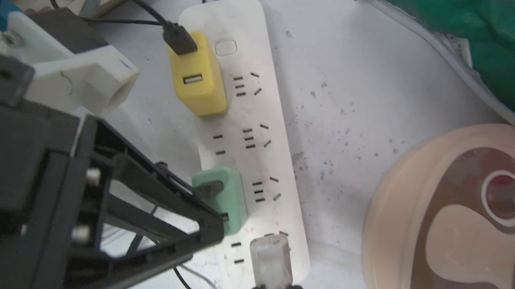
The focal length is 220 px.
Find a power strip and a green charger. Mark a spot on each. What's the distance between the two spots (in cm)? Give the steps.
Power strip: at (242, 138), depth ≈ 19.7 cm
Green charger: at (224, 199), depth ≈ 13.8 cm
Gap across the image ≈ 4.4 cm
Depth gap = 19.7 - 13.8 = 5.9 cm
Straight-line distance = √(gap across the image² + depth gap²) = √(4.4² + 5.9²) = 7.4 cm
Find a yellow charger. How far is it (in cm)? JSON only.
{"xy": [196, 70], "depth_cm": 15.5}
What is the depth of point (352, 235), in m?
0.206
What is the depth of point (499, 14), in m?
0.159
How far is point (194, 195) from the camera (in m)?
0.125
